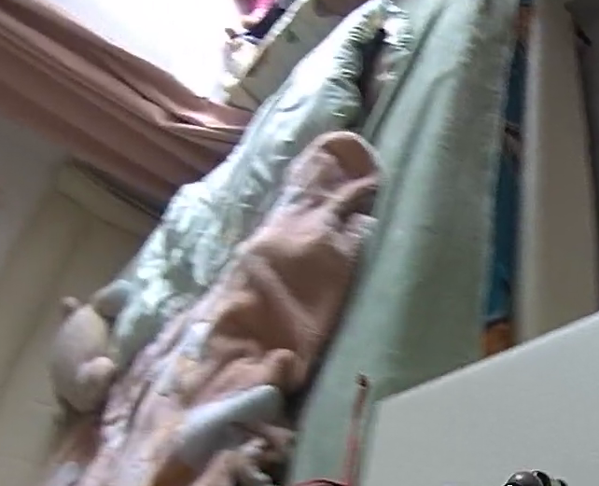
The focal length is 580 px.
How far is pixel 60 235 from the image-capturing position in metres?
2.499

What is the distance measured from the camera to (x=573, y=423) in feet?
0.828

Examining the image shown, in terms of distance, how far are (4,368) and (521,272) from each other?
6.888ft

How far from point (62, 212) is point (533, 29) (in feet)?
7.109

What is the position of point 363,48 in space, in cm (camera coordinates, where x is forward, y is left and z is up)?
(98.8, -9.4, 34.7)

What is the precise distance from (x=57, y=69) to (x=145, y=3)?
1.619ft

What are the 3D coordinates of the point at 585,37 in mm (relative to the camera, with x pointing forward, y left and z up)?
(1424, -753, 622)

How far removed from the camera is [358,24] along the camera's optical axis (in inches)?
40.59

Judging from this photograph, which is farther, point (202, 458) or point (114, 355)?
point (114, 355)

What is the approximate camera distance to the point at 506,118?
85.5 cm

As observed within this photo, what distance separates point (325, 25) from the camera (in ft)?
5.953

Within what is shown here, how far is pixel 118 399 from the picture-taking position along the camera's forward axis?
1.438 m

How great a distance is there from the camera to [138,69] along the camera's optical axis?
210.8cm

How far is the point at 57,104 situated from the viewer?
7.375ft

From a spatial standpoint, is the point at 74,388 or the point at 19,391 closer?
the point at 74,388

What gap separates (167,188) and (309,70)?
5.120 ft

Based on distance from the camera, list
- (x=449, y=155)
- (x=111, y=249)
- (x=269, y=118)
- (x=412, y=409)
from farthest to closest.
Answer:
(x=111, y=249), (x=269, y=118), (x=449, y=155), (x=412, y=409)

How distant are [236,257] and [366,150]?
0.693 ft

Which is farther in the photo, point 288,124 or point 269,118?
point 269,118

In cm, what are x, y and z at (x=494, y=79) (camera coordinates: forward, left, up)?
(84.6, -28.8, 26.6)

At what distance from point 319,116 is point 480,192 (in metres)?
0.323

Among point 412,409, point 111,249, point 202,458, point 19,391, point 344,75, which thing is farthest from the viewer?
point 111,249

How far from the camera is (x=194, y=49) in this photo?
2.333m
